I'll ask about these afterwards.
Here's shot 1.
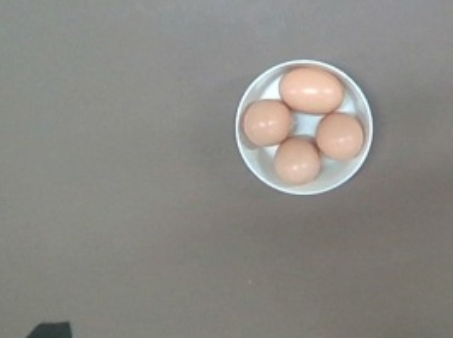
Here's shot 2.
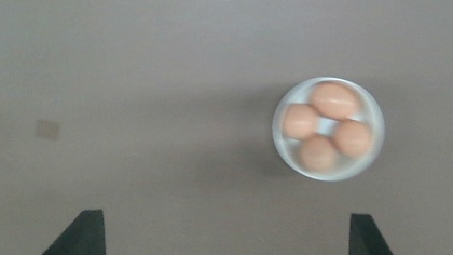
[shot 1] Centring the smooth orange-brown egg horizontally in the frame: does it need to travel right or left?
left
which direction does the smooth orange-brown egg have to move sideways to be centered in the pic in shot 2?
left
